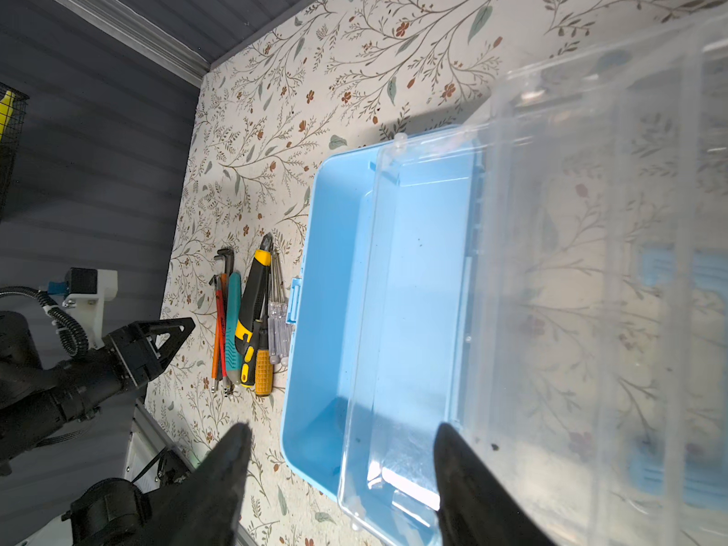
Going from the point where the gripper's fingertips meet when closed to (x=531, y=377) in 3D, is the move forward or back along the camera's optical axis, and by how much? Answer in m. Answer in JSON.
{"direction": "forward", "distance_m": 0.139}

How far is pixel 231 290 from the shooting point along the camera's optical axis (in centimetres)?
47.1

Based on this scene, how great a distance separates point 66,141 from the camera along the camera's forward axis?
1.745 feet

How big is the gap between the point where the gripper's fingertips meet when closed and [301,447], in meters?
0.208

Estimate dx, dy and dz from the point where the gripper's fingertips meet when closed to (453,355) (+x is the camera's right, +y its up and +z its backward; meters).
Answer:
(0.082, -0.016, -0.169)

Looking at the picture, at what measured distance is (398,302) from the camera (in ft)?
0.990

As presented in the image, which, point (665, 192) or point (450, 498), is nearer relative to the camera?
point (450, 498)

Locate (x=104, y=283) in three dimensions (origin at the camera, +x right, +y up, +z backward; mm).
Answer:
(-304, -11, -337)

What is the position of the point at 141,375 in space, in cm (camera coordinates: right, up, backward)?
(-24.6, -10.6, -32.4)

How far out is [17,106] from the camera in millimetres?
387

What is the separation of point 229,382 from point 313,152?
342mm

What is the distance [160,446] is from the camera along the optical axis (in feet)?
1.886

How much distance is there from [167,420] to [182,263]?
287 millimetres

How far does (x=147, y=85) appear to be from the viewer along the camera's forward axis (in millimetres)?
628

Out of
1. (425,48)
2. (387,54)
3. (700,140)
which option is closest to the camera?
(700,140)

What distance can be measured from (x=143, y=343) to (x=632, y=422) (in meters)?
0.444

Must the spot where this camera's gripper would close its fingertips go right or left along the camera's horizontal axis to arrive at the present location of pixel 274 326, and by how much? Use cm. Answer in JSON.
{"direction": "left", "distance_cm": 11.1}

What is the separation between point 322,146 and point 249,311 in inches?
9.30

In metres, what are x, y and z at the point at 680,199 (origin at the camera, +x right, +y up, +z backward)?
(0.192, 0.042, -0.200)

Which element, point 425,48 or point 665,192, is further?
point 425,48

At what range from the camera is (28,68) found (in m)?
0.484

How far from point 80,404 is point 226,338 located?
7.17 inches

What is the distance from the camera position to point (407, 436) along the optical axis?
0.278 m

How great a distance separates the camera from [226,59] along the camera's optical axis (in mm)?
607

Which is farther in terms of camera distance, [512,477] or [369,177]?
[369,177]

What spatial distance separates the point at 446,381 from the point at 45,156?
2.455 feet

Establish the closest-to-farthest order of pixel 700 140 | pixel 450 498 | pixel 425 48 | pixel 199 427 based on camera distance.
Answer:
pixel 450 498
pixel 700 140
pixel 425 48
pixel 199 427
